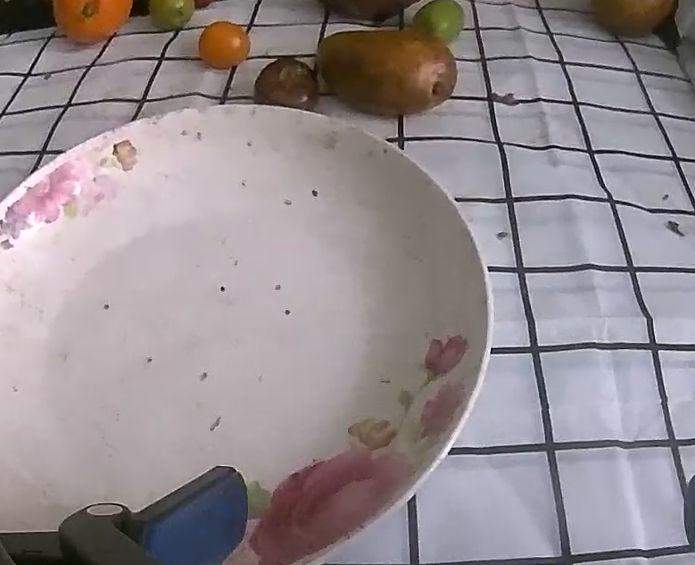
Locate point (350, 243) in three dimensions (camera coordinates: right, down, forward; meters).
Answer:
(0.001, -0.015, 0.258)

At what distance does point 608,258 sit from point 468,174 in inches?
2.92

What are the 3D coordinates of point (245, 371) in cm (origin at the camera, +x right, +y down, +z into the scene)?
(-3.5, 3.0, 22.6)

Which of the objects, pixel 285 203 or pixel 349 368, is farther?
pixel 285 203

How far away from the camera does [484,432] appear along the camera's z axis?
213 millimetres

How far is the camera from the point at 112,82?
35.4cm

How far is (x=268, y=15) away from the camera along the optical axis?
39.9 centimetres

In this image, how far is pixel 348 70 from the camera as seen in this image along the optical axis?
12.30 inches

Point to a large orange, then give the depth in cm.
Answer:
[91, 2], 35.7 cm

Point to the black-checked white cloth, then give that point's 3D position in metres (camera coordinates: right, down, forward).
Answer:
(611, 317), at (0.100, 0.013, 0.239)

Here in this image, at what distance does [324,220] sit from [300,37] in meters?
0.165

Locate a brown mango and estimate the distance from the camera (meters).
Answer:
[388, 71], 0.302 meters

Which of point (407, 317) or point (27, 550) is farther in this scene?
point (407, 317)

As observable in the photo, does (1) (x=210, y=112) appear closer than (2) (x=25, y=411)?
No

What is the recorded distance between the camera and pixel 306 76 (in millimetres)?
319

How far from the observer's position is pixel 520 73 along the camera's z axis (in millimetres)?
347

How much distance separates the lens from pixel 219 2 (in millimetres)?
413

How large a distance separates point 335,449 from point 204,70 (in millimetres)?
241

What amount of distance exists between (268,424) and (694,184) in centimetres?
23.0

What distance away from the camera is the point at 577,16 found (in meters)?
0.400

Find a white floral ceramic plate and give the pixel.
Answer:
(192,317)
